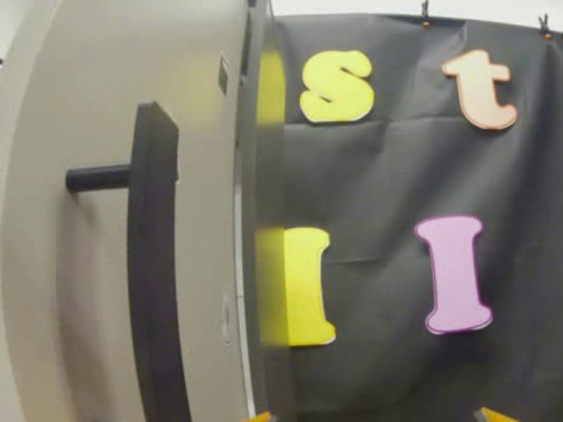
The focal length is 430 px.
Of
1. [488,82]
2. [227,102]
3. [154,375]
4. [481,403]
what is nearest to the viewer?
[154,375]

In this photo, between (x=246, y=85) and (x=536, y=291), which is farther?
(x=536, y=291)

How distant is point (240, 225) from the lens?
0.447m

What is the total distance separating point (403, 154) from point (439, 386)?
24.90 inches

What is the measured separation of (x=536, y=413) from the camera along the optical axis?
73.8 cm

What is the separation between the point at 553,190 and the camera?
84.6 cm

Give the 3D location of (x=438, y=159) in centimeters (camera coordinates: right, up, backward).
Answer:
(36.7, 14.6, -93.3)

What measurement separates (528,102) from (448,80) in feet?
0.730

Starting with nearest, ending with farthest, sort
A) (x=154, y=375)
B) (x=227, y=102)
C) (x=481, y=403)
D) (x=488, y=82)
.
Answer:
(x=154, y=375) → (x=227, y=102) → (x=481, y=403) → (x=488, y=82)

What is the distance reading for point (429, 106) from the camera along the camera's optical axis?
979 millimetres

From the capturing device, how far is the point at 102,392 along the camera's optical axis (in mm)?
138

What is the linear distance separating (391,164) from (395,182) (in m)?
0.054

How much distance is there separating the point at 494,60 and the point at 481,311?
77.6 cm

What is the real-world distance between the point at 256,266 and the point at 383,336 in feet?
1.829

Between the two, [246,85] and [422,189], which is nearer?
[246,85]

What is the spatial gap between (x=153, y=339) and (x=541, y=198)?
3.239 feet

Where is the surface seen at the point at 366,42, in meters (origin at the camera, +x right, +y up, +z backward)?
(0.211, 0.538, -1.057)

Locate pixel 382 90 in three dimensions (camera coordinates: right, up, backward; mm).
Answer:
(246, 359, -1014)

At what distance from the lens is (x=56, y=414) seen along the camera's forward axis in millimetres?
107

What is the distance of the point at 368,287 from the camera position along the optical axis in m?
0.897

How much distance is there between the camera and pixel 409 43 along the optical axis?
3.437 ft

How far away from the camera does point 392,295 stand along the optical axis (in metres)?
0.881

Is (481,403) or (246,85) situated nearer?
(246,85)
